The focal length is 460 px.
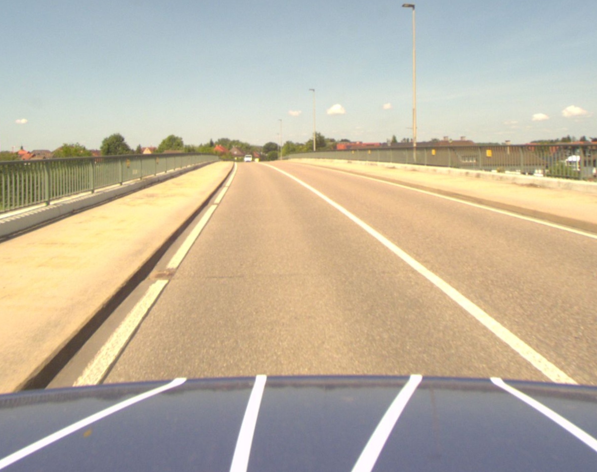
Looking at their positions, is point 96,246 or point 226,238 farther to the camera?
point 226,238

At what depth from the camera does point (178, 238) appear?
26.0 ft

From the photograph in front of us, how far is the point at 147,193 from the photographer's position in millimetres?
14236

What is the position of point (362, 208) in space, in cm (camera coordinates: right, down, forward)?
(154, -70, 1152)

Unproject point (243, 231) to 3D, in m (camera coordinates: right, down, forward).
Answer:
(-1.08, -0.09, 8.85)

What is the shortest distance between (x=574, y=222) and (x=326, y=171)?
19878 millimetres

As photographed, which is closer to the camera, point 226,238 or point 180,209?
point 226,238

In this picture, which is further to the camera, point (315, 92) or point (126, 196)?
point (315, 92)

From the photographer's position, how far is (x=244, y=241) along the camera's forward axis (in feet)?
26.4

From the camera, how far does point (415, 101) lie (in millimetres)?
22938

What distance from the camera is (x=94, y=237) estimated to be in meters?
7.57

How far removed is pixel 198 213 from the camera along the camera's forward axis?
34.3 feet

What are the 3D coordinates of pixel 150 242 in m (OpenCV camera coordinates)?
(-2.37, 0.11, 7.25)

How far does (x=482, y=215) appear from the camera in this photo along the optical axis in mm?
10095

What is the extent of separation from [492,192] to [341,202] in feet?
13.4

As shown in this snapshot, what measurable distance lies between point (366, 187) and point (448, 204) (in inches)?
199

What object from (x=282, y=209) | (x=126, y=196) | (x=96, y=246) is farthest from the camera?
(x=126, y=196)

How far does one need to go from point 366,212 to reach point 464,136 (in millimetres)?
73499

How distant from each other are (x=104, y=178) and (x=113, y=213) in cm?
208

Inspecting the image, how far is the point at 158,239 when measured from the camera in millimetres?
7563

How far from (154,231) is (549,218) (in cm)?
716

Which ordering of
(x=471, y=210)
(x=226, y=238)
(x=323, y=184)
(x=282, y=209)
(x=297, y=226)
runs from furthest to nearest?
(x=323, y=184) → (x=282, y=209) → (x=471, y=210) → (x=297, y=226) → (x=226, y=238)

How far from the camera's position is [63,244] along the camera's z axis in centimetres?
708
